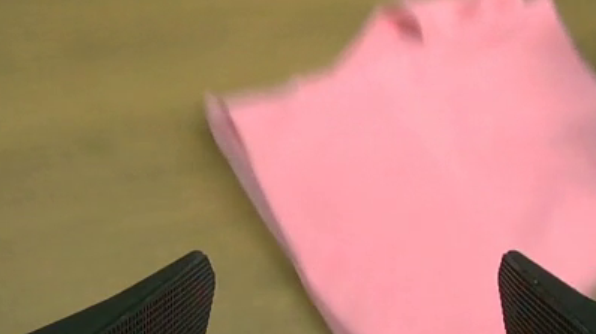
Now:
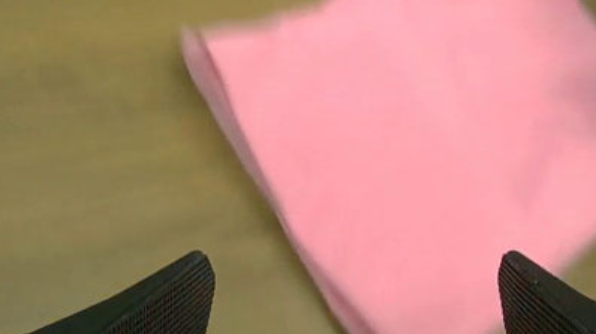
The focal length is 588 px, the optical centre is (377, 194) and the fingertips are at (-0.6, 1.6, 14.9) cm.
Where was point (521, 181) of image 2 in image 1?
[526, 229]
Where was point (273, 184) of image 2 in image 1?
[290, 238]
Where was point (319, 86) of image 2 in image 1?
[333, 144]
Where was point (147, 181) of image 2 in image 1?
[175, 239]
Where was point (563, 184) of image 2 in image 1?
[567, 230]
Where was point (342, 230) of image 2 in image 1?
[356, 279]
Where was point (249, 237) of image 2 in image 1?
[269, 289]
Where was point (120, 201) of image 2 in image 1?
[150, 258]
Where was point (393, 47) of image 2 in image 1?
[401, 105]
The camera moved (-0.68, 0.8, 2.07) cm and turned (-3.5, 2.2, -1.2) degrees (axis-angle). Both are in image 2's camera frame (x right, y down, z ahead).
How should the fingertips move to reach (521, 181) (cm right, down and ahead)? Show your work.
In image 1: (526, 229)
Lens distortion: small
Without the rotation = (526, 229) rotated by (3.5, -2.2, 1.2) degrees = (502, 196)
Shift in x = 502 - 521 = -19 px
Pixels from centre = 502 - 377 = 125 px
Depth = (focal length * move right - pixels from centre * move ahead) / shift = (588 * (-0.68) - 125 * 2.07) / (-19) = (-399.84 - 258.75) / (-19) = -658.59 / (-19) = 34.7 cm
Right of the camera = (x - centre x) * depth / focal length = (521 - 377) * 34.7 / 588 = 8.5 cm
Down from the camera = (y - centre y) * depth / focal length = (181 - 194) * 34.7 / 588 = -0.8 cm
From the fingertips = (right, down, depth) - fingertips = (8.5, -0.8, 34.7) - (-0.6, 1.6, 14.9) = (9.1, -2.4, 19.8) cm
Between the fingers? no
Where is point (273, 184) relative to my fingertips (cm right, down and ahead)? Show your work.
In image 1: (290, 238)
Lens distortion: small
Without the rotation = (290, 238) rotated by (3.5, -2.2, 1.2) degrees = (267, 200)
Shift in y = 200 - 184 = 16 px
Pixels from centre = 200 - 194 = 6 px
Depth = (focal length * move down - pixels from centre * move ahead) / shift = (588 * 0.8 - 6 * 2.07) / 16 = (470.4 - 12.42) / 16 = 457.98 / 16 = 28.6 cm
Right of the camera = (x - centre x) * depth / focal length = (273 - 377) * 28.6 / 588 = -5.1 cm
Down from the camera = (y - centre y) * depth / focal length = (184 - 194) * 28.6 / 588 = -0.5 cm
From the fingertips = (right, down, depth) - fingertips = (-5.1, -0.5, 28.6) - (-0.6, 1.6, 14.9) = (-4.5, -2.1, 13.7) cm
Between the fingers? no
